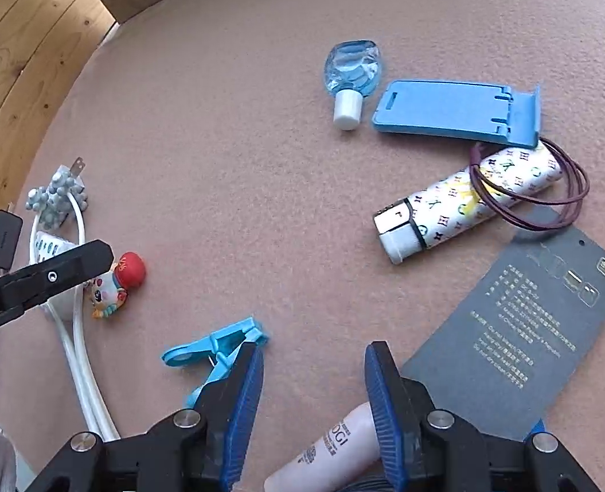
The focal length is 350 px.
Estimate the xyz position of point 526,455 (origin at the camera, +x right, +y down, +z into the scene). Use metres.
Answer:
(0.050, 0.047, 0.058)

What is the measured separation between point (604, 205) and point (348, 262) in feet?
0.380

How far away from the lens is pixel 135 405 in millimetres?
172

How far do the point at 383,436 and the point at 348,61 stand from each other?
0.547 feet

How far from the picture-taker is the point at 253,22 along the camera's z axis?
0.245m

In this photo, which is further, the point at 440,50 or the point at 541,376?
the point at 440,50

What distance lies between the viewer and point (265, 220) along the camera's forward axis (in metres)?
0.172

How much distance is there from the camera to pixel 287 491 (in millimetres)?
105

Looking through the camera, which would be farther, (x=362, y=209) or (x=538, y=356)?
(x=362, y=209)

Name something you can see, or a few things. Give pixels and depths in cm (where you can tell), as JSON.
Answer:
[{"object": "blue clip", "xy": [213, 351], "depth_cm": 14.6}, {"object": "blue phone stand", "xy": [455, 115], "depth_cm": 13.7}, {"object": "dark card", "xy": [517, 339], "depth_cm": 10.5}, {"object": "small clear blue bottle", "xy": [351, 71]}, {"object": "pink tube", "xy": [331, 456], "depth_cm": 10.5}]

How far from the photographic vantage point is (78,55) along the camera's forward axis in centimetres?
41.5

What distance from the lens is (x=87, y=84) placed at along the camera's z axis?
0.378m

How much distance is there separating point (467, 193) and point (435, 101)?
51 millimetres

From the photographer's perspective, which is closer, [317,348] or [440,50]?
[317,348]

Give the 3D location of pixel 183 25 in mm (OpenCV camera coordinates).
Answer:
(-125, -232, 305)

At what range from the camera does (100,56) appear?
404 mm

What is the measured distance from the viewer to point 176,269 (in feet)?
0.616

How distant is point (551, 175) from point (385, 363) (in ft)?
0.320
